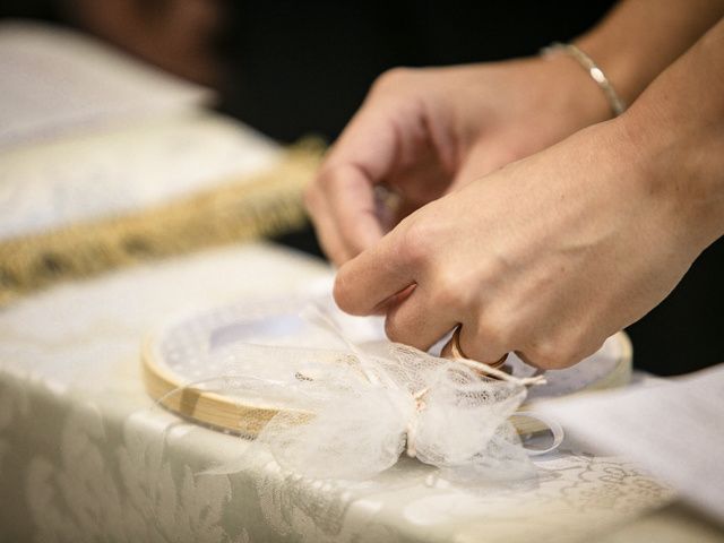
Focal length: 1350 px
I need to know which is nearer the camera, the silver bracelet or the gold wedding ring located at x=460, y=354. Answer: the gold wedding ring
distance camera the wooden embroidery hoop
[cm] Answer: approximately 46.1 centimetres
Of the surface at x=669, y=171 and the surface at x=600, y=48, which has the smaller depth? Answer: the surface at x=669, y=171
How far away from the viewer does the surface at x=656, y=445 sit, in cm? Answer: approximately 44.2 centimetres
